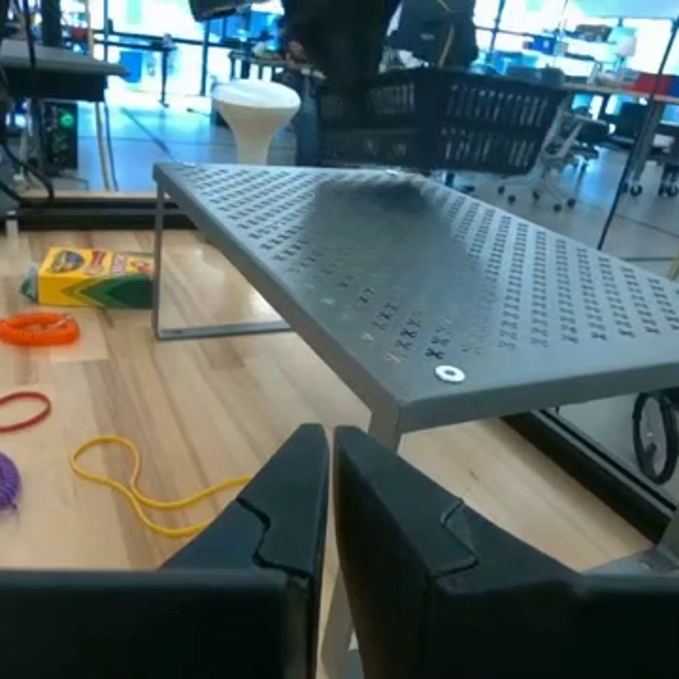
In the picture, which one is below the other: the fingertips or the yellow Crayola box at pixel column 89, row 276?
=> the fingertips
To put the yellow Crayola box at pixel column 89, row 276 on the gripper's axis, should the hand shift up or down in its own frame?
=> down
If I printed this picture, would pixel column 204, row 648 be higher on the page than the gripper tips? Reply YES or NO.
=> NO
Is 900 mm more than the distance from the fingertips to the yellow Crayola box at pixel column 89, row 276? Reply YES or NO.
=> YES
